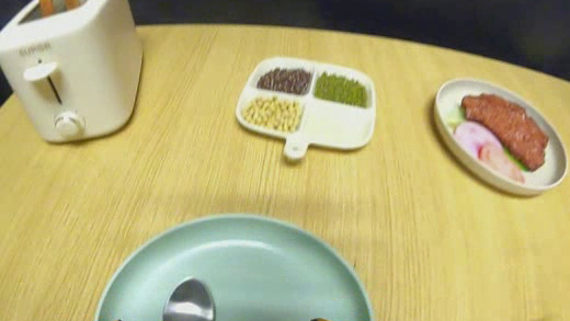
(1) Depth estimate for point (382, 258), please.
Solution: Somewhere near 30.7 centimetres.
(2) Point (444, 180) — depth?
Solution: Close to 37.4 centimetres.
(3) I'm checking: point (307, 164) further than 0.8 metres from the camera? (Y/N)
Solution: N.
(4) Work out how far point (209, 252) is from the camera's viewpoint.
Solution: I'd say 28.5 centimetres.
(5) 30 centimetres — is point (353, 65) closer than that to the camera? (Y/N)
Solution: N.
